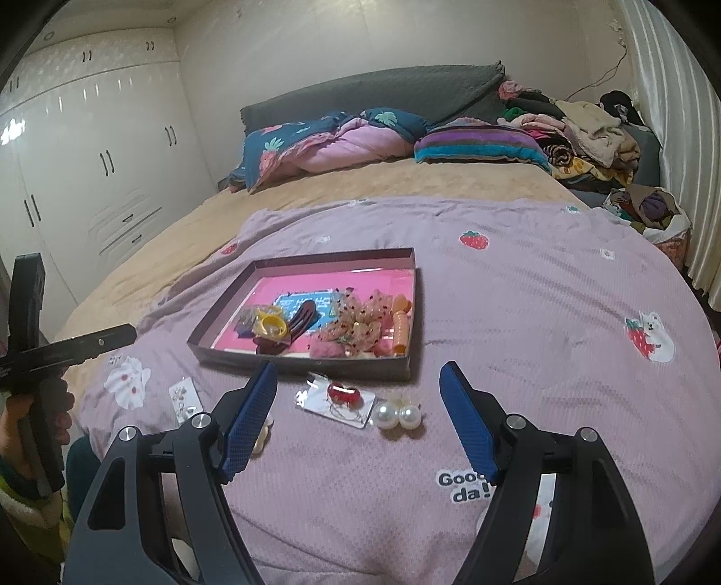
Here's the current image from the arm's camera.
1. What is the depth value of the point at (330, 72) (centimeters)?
171.8 centimeters, roughly.
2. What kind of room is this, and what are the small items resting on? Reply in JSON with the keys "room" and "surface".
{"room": "bedroom", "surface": "bed covered with a light purple blanket"}
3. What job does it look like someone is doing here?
Sorting small accessories, likely into or out of a box
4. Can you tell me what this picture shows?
A gripper's two jaws reach over a bed where an open box of hair accessories sits with a few more small items lying around it, while another gripper is held by a hand at the left.
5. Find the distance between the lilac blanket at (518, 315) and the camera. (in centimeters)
It's roughly 31.1 centimeters from the lens.
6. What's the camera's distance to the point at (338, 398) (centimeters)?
That's 26.2 centimeters.
